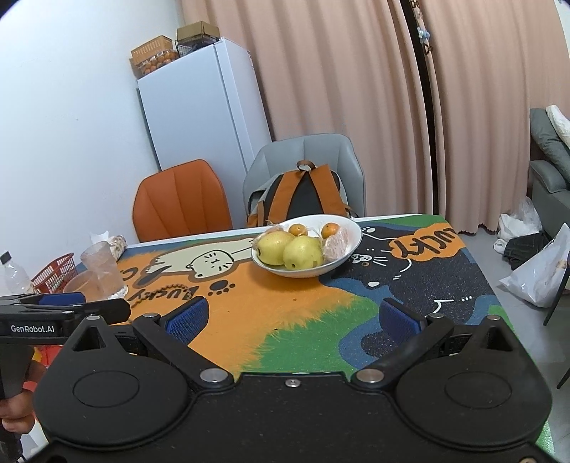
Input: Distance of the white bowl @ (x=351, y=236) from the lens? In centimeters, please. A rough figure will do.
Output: The camera is 49 centimeters from the white bowl @ (x=351, y=236).
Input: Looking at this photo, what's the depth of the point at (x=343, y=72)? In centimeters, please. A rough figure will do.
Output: 134 centimeters from the camera.
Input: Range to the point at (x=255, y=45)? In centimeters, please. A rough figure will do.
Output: The depth is 132 centimeters.
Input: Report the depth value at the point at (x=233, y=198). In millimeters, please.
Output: 1309 millimeters or so.
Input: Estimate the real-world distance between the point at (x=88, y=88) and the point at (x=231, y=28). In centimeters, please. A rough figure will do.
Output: About 99 centimeters apart.
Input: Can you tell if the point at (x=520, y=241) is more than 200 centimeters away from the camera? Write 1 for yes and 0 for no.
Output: 0
